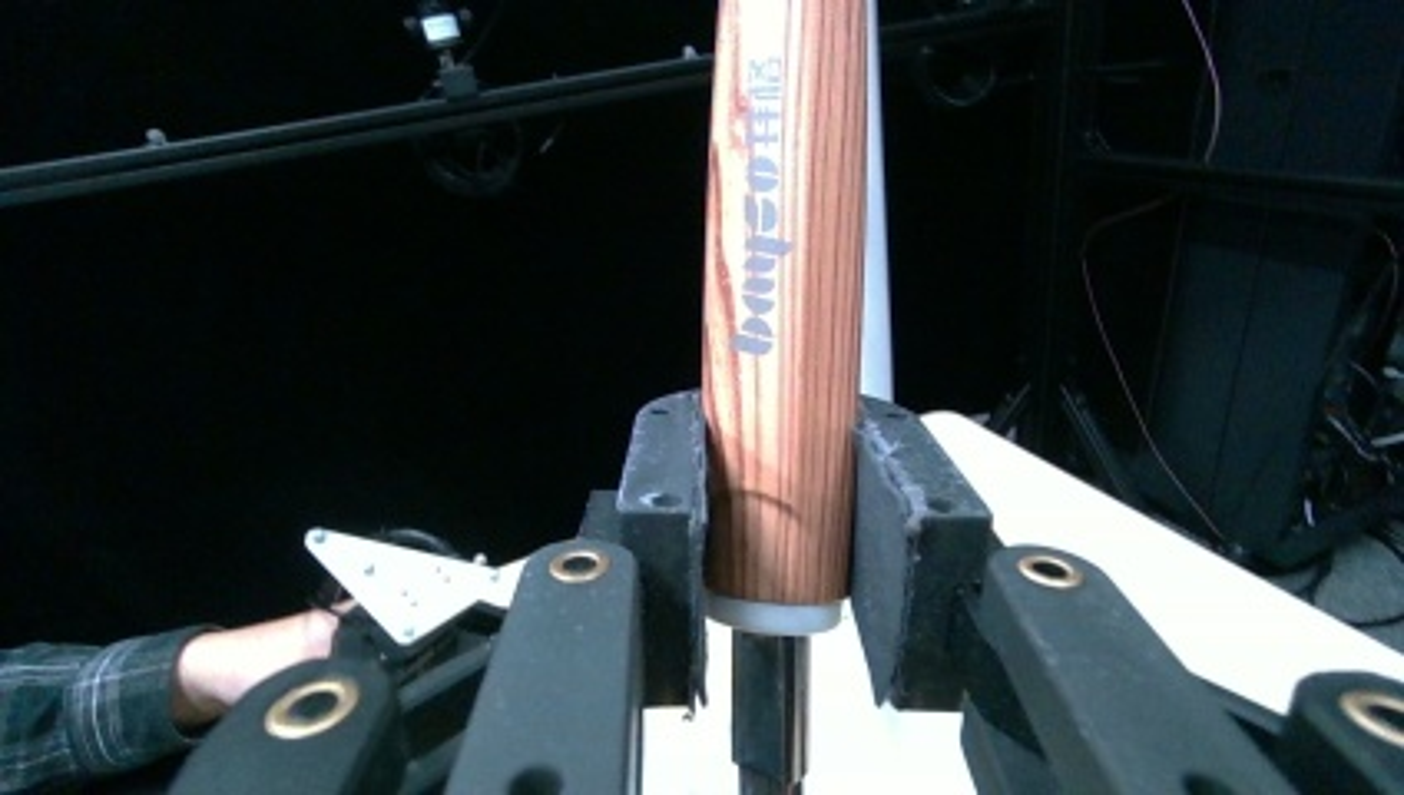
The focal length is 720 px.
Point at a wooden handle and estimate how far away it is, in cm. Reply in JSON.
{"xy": [783, 296], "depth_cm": 8.9}
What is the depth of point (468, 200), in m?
1.022
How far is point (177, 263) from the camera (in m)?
0.925
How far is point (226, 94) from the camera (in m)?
0.880
